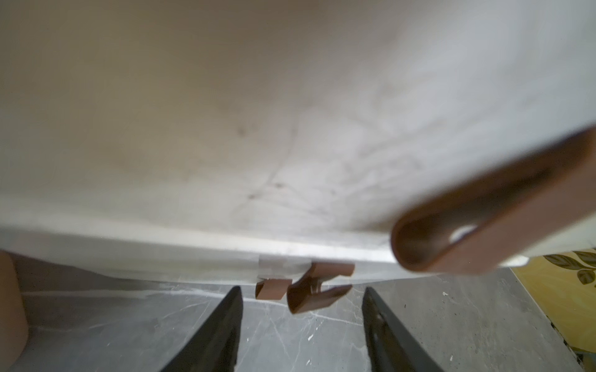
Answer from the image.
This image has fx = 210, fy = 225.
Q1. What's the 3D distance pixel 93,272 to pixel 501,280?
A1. around 538 millimeters

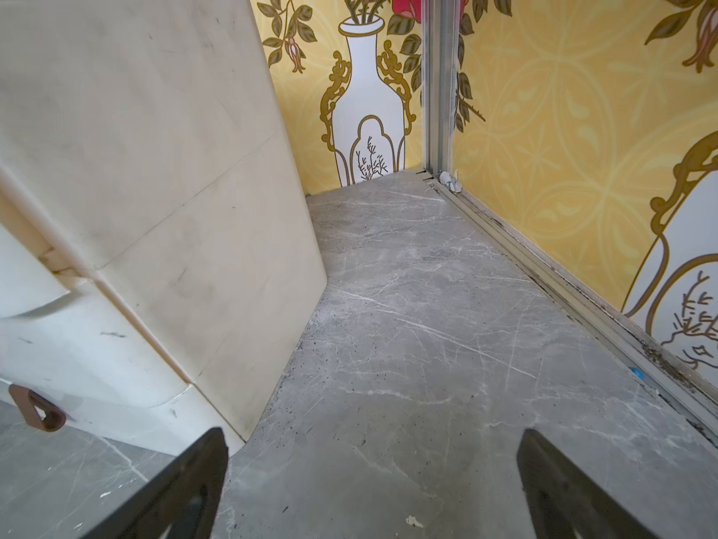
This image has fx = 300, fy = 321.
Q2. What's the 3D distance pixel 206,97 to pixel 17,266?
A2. around 108 millimeters

